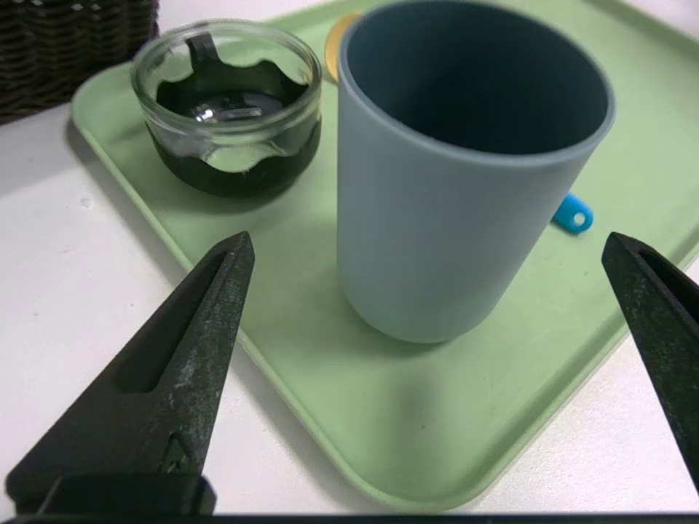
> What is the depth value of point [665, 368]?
Looks like 0.089 m.
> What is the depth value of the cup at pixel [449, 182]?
Looks like 0.104 m.
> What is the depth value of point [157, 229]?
Looks like 0.201 m.
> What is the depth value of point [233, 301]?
Looks like 0.108 m.
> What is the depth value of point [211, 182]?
Looks like 0.205 m.
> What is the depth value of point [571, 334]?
Looks like 0.193 m.
